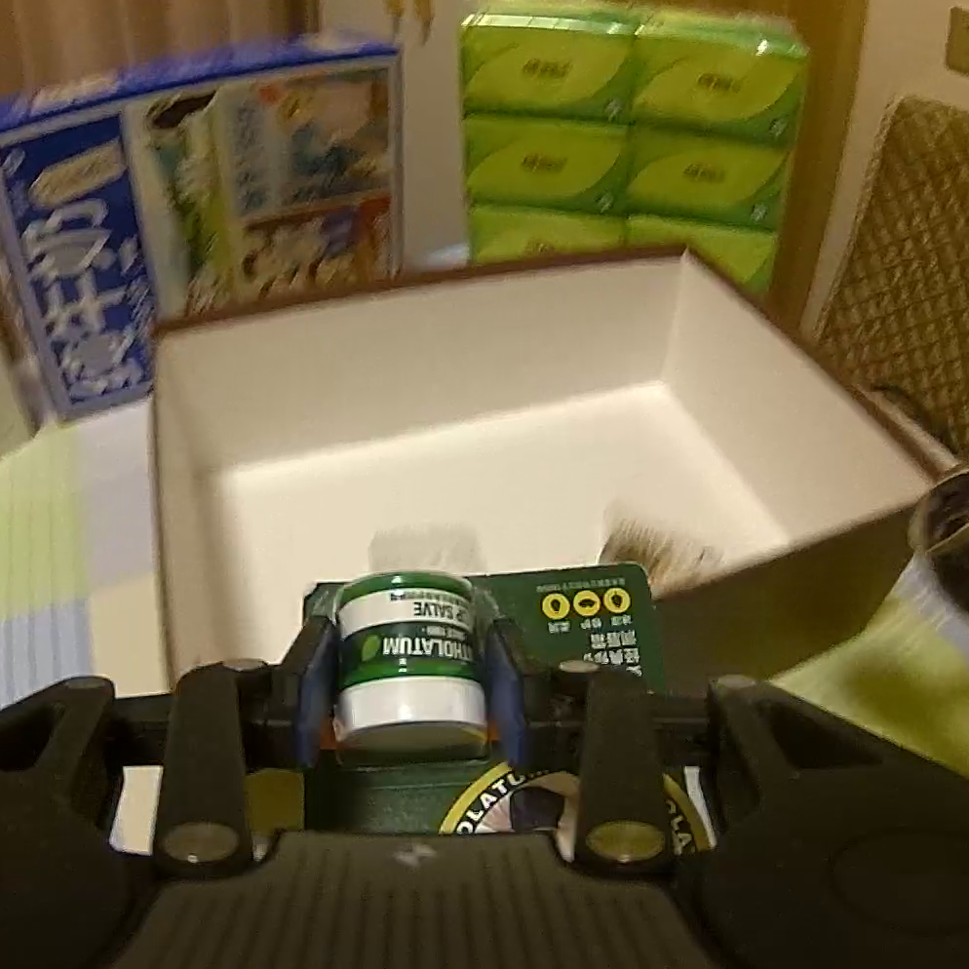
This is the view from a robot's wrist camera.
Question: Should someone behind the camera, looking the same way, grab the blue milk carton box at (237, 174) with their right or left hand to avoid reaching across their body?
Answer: left

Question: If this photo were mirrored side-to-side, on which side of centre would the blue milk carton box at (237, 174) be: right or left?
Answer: right

